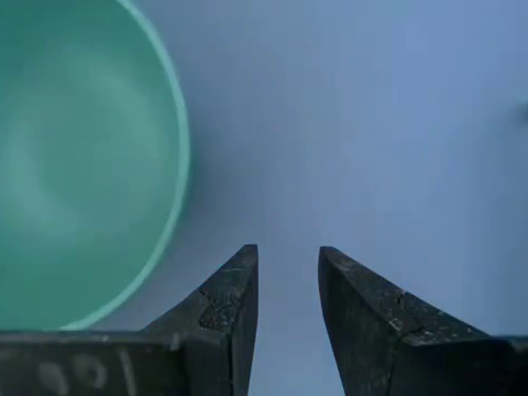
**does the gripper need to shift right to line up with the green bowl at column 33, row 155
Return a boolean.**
False

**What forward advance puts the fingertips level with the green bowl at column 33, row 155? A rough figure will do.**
Roughly 4 in.

